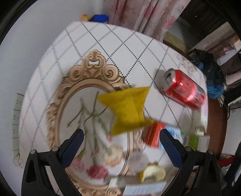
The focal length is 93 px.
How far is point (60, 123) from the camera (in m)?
0.12
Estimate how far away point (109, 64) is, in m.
0.15
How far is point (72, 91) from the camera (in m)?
0.14
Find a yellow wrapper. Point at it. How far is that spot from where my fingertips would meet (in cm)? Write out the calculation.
Where the fingertips would meet: at (121, 126), depth ≈ 13.1 cm
Yellow wrapper: at (128, 108), depth ≈ 14.7 cm
Forward = object depth − fingertip depth = 14.7 − 13.1 = 1.6 cm
Right of the fingertips ≈ 1.1 cm
Down from the fingertips ≈ -2.5 cm
Total distance = √(forward² + right² + down²) = √(1.6² + 1.1² + (-2.5)²) = 3.2 cm
